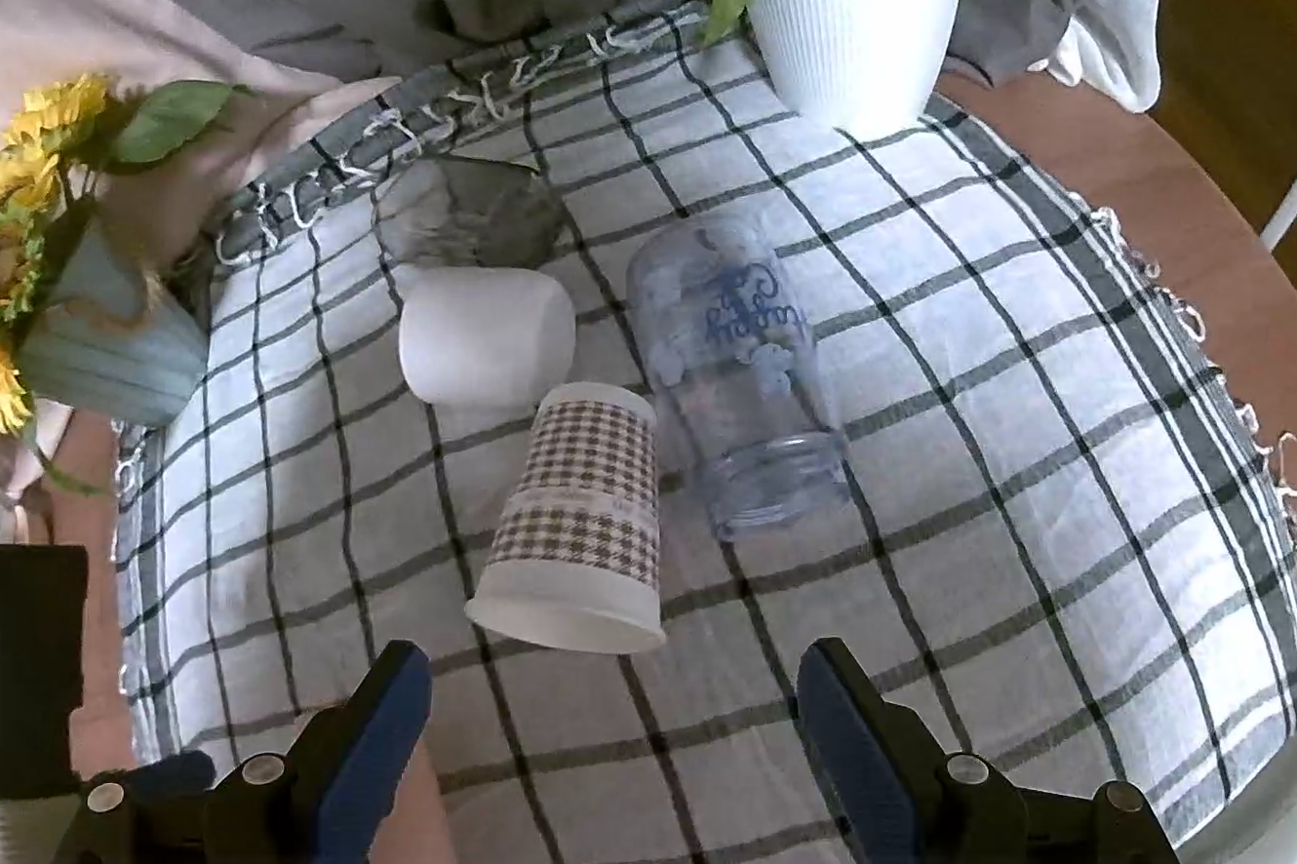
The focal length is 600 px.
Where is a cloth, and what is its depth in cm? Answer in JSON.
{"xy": [1062, 565], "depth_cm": 20.5}
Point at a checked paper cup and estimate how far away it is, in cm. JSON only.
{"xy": [569, 577], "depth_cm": 19.2}
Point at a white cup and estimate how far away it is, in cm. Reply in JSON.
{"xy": [483, 335], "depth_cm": 24.8}
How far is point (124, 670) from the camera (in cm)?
32.4
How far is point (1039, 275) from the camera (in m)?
0.247
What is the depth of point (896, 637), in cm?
21.8
